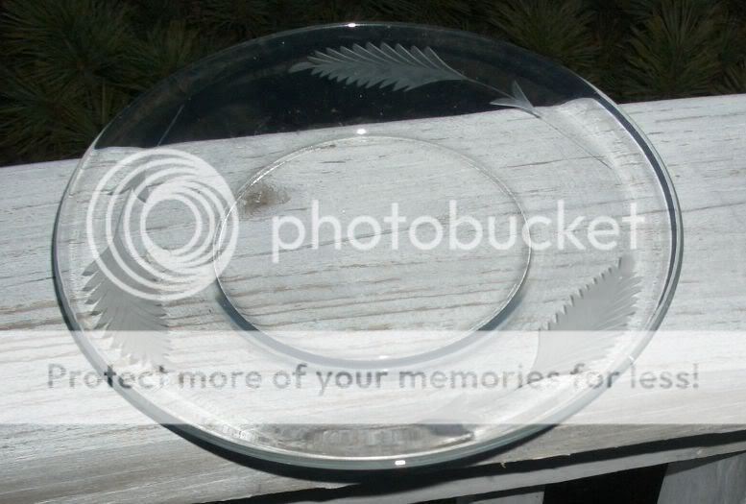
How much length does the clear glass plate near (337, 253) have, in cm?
20.5 centimetres.

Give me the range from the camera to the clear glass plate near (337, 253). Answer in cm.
40.7 centimetres.

